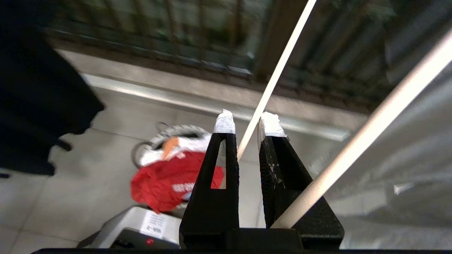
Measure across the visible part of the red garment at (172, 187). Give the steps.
True size ≈ 19.3 cm
Endpoints: (162, 161), (179, 204)
Size in pixels = √((179 − 162)² + (204 − 161)²) = 46 px
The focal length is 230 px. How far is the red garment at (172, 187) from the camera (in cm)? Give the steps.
Depth = focal length × true size ÷ size in pixels = 230 × 19.3 ÷ 46 = 96.5 cm
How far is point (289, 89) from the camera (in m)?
1.17
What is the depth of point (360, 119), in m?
1.18
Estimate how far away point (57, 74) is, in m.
0.65
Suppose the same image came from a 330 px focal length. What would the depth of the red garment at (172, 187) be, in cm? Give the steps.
Depth = focal length × true size ÷ size in pixels = 330 × 19.3 ÷ 46 = 138.5 cm
